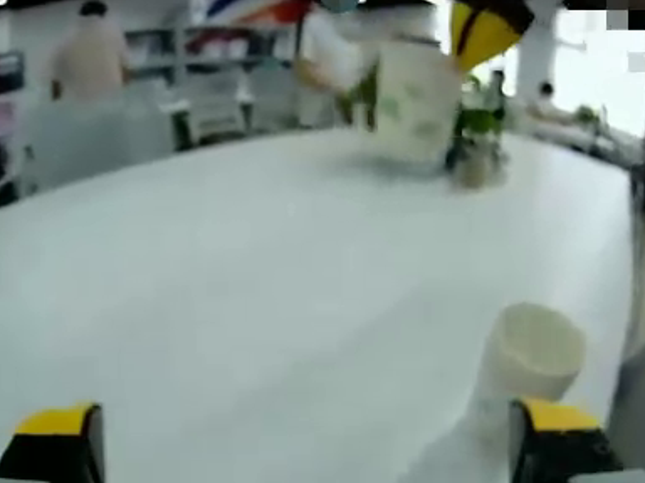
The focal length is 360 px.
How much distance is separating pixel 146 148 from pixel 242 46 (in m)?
4.960

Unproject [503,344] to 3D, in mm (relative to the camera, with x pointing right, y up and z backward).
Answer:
(116, -64, -200)

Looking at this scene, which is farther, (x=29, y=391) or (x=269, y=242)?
(x=269, y=242)

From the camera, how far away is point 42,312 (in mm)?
355

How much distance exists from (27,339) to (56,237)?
313 mm

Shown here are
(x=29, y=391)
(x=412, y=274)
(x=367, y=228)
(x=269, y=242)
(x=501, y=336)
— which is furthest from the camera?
(x=367, y=228)

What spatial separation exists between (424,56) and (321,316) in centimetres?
28.3

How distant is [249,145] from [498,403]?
44.13 inches

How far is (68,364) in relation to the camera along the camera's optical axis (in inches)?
11.36

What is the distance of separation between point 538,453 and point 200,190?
78.1 cm

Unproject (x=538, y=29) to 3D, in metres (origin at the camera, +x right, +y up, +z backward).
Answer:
(3.261, 3.161, -3.910)

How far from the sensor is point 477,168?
809 mm

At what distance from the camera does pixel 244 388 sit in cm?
29.4

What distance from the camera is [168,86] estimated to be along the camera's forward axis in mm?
4519

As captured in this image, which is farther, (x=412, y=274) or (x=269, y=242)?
(x=269, y=242)

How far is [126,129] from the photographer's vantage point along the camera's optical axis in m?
0.963

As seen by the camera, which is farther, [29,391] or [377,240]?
[377,240]

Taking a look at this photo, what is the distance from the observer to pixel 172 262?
0.482 meters

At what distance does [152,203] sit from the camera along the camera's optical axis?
68.8 cm

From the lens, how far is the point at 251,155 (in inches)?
41.19

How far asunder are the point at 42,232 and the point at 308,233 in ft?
1.782

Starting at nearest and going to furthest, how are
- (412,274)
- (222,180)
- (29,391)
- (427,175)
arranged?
(29,391) < (412,274) < (222,180) < (427,175)

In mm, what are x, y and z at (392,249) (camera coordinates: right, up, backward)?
(106, -11, -535)
